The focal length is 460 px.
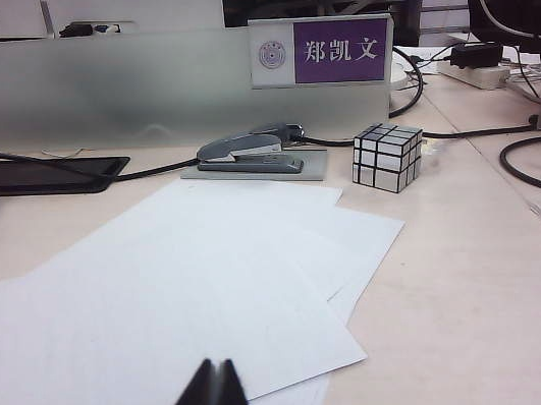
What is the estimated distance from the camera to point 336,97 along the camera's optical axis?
0.64 meters

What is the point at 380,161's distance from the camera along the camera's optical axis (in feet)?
1.69

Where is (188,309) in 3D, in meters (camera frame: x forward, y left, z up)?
(0.365, 0.064, -0.084)

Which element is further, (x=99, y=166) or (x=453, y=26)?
(x=453, y=26)

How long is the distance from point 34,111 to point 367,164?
1.635 feet

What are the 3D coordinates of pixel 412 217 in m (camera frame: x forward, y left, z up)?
(0.470, -0.142, -0.015)

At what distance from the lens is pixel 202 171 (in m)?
0.59

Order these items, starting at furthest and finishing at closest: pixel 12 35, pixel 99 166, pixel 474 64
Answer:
pixel 474 64 → pixel 12 35 → pixel 99 166

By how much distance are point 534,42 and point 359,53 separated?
1.215 feet

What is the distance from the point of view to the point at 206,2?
717 mm

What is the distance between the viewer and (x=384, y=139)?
0.51m

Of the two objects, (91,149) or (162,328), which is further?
(91,149)

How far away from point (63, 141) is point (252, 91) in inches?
12.05

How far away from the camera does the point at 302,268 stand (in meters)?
0.41

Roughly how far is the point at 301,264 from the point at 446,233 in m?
0.14

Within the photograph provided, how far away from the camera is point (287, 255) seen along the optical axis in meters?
0.42

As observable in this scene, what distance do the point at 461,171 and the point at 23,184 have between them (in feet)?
1.77

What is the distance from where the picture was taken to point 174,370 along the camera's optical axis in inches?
12.31

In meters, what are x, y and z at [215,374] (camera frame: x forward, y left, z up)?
(0.089, 0.010, -0.033)

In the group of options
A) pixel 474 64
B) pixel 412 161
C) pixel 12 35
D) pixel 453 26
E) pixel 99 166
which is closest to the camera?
pixel 412 161

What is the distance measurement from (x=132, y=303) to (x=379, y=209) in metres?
0.26

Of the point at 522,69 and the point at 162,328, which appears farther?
the point at 522,69

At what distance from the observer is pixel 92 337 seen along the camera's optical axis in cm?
34.6
